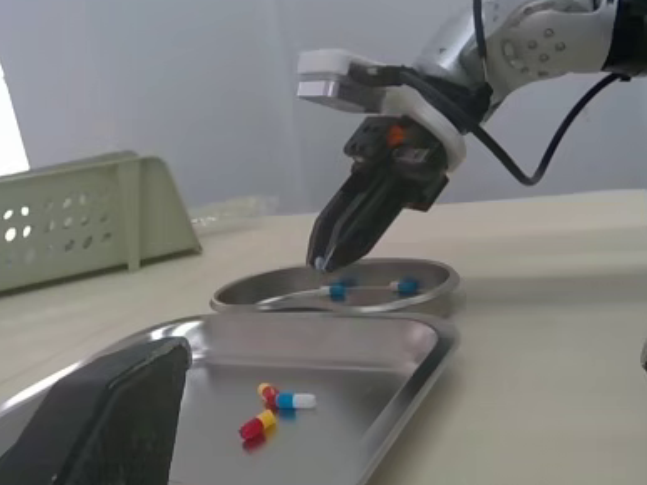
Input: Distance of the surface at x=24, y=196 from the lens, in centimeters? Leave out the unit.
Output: 70.3
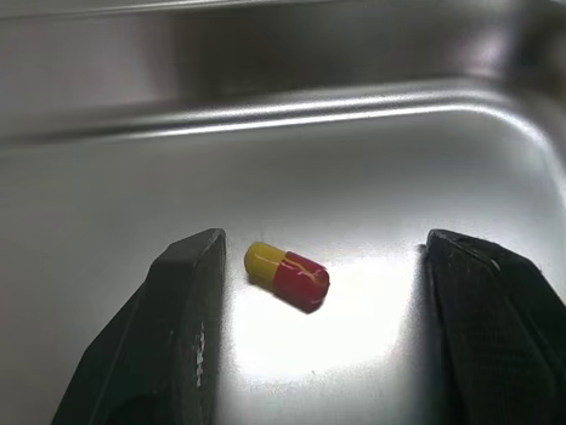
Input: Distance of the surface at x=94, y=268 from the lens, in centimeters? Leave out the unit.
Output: 10.7
